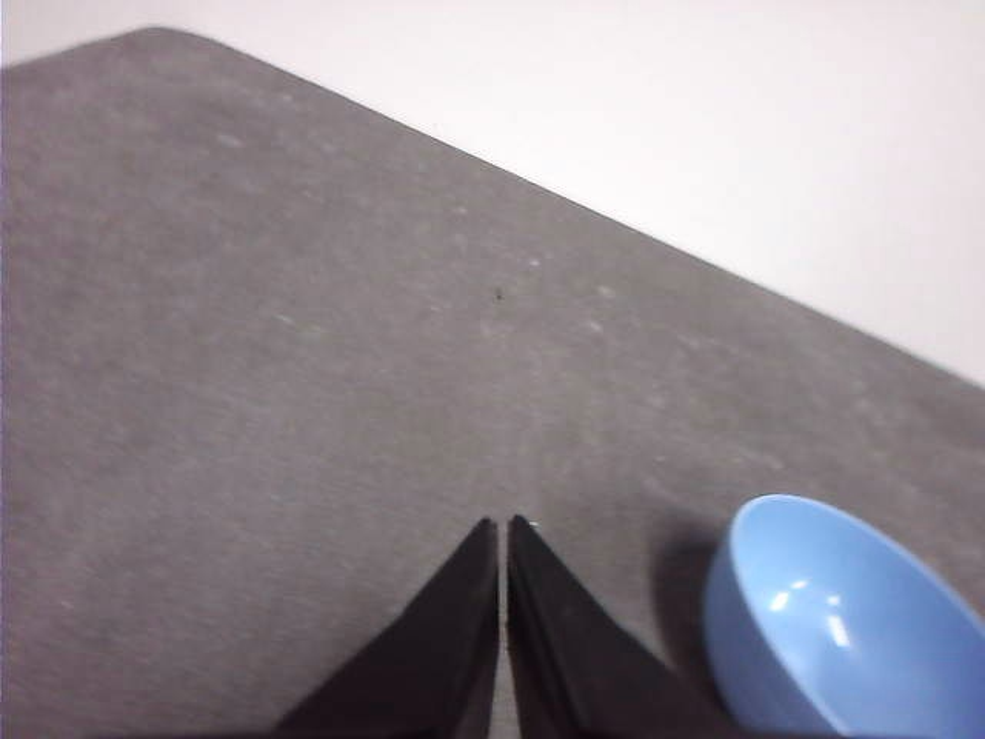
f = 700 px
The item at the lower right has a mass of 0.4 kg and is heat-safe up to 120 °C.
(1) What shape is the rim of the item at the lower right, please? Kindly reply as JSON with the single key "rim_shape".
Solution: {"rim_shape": "round"}
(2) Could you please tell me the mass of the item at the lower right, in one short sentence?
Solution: Its mass is 0.4 kg.
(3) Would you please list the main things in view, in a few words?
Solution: Blue bowl, dark gripper fingers, grey surface, white background
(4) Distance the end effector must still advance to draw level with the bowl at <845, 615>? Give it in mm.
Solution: 156 mm
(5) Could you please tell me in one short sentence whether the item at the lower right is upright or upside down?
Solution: It is upright, with its open side facing up.
